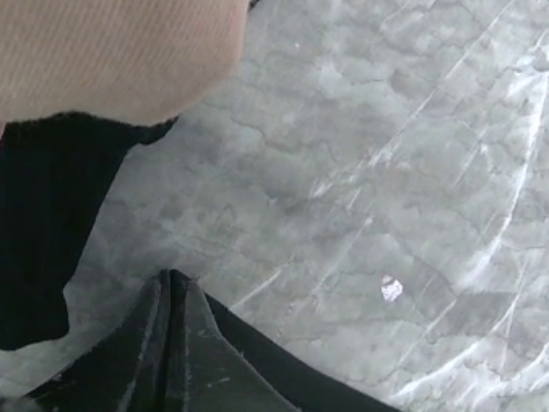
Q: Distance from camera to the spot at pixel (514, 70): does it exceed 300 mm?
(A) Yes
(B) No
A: (B) No
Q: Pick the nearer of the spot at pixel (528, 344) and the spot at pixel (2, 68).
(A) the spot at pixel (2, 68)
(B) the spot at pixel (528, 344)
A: (A) the spot at pixel (2, 68)
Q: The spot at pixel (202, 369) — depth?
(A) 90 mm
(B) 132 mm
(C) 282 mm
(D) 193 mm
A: (A) 90 mm
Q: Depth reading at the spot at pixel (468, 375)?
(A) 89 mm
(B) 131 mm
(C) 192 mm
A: (C) 192 mm
